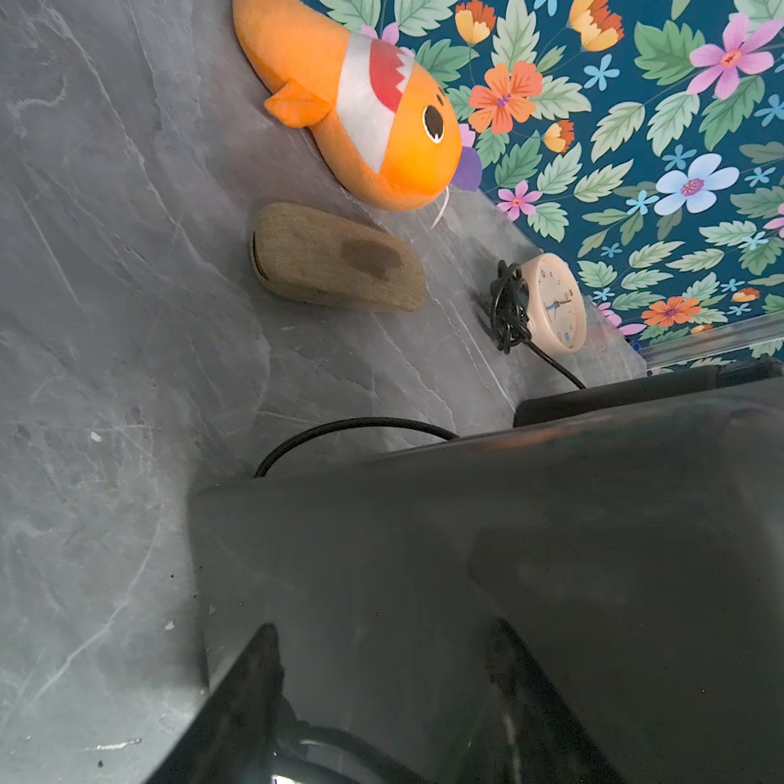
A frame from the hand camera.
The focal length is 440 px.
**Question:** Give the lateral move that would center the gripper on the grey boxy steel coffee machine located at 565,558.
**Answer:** right by 3 centimetres

